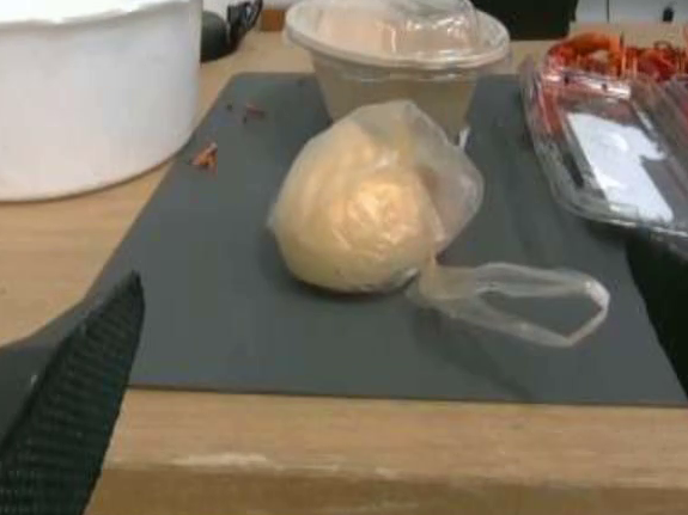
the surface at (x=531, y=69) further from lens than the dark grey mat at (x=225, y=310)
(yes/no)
yes
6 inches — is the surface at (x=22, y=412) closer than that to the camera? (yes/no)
yes
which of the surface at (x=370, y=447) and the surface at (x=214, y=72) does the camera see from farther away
the surface at (x=214, y=72)
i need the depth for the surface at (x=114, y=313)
4.0 inches
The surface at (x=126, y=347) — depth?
4.2 inches
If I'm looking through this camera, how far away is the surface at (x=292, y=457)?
8.3 inches
